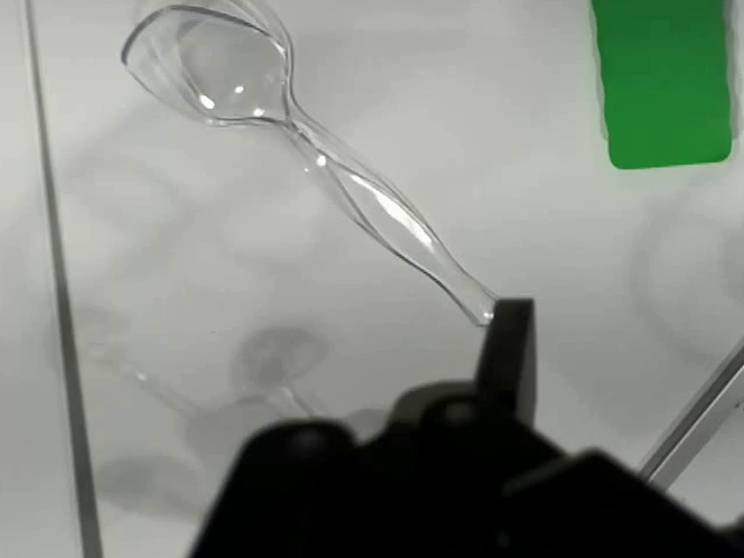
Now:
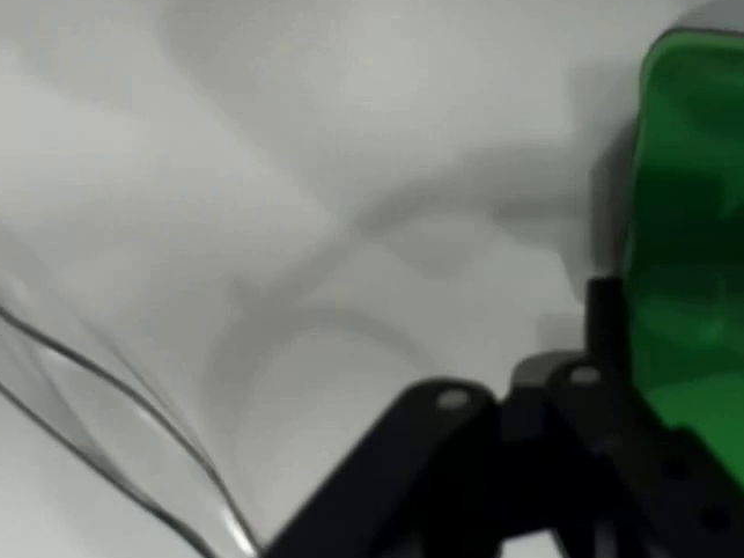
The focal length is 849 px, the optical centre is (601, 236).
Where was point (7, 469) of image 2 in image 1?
[337, 257]
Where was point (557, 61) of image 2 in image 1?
out of view
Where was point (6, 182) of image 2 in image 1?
[321, 106]
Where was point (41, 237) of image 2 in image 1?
[339, 129]
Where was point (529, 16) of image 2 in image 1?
out of view
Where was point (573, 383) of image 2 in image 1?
on the gripper
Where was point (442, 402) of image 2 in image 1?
on the gripper
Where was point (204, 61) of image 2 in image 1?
[398, 28]
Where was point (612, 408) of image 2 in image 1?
on the gripper
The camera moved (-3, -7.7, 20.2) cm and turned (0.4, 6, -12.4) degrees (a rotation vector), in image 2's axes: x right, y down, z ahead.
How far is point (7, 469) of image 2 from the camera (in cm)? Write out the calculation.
In image 1: (337, 257)
Lens distortion: small
With the camera's turn undone = (337, 257) rotated by (-0.4, -6, 12.4) degrees = (238, 195)
Disparity in y = 195 - 469 = -274 px
Pixels from centre = 195 - 236 = -41 px
Depth = (focal length * move down - pixels from centre * move ahead) / disparity = (849 * (-7.7) - (-41) * 20.2) / (-274) = (-6537.3 - (-828.2)) / (-274) = -5709.1 / (-274) = 20.8 cm
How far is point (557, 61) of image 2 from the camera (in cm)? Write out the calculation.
In image 1: out of view, so can't triangulate
Estimated depth: about 16.3 cm
